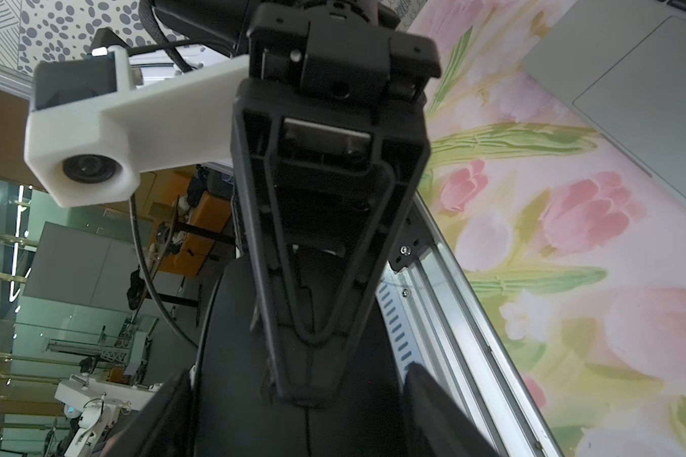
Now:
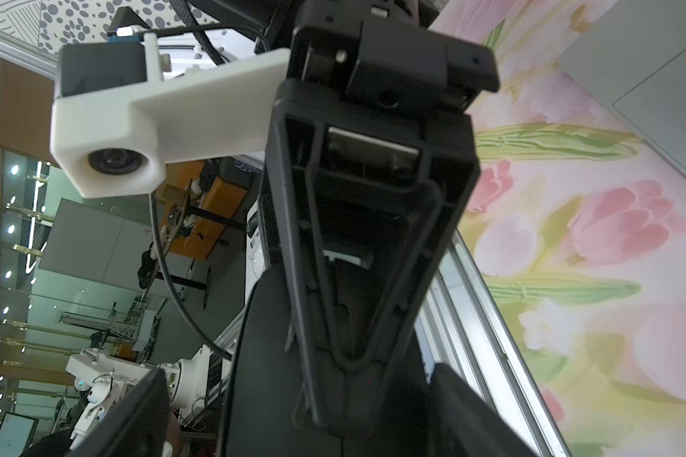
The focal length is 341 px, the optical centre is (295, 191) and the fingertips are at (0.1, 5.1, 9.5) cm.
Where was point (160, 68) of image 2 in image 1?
[130, 80]
